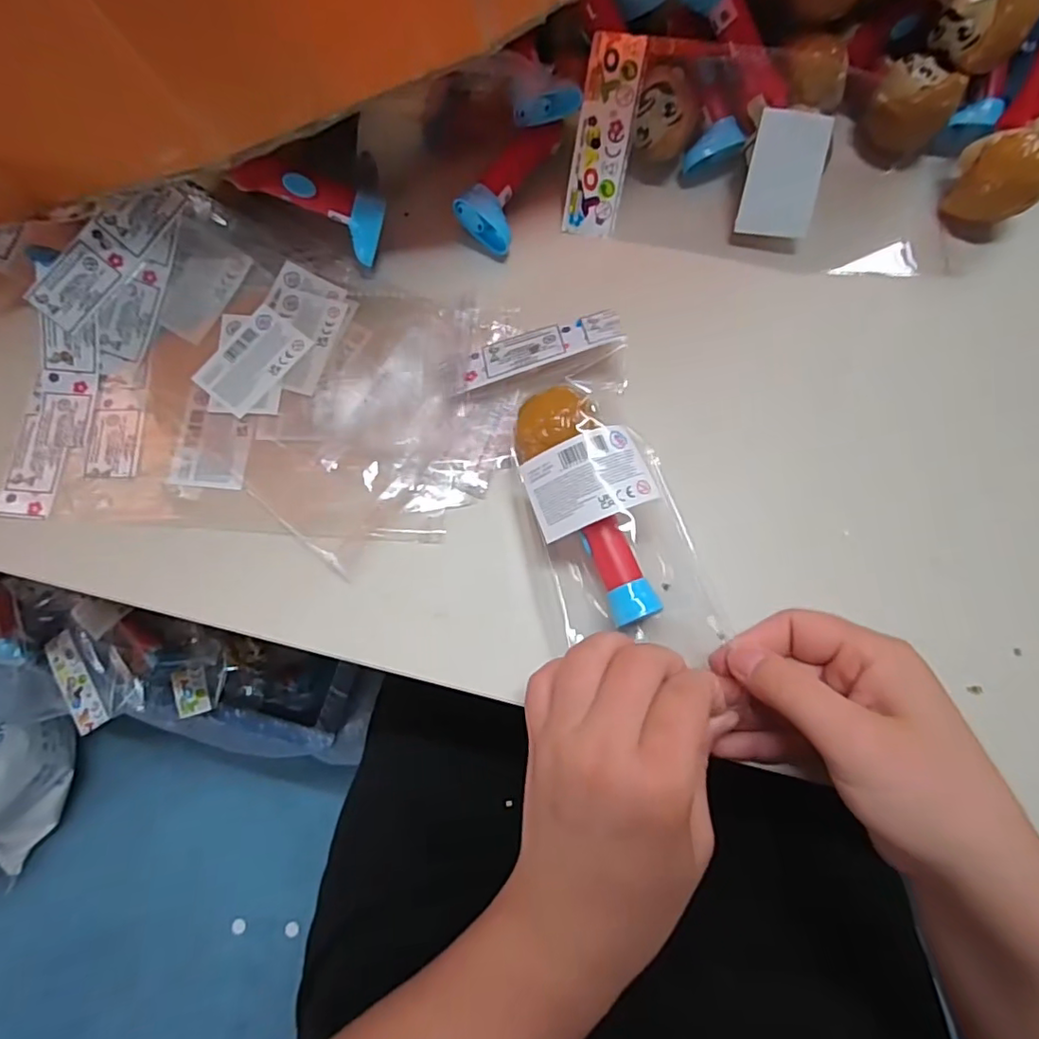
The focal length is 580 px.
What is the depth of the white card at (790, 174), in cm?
32.4
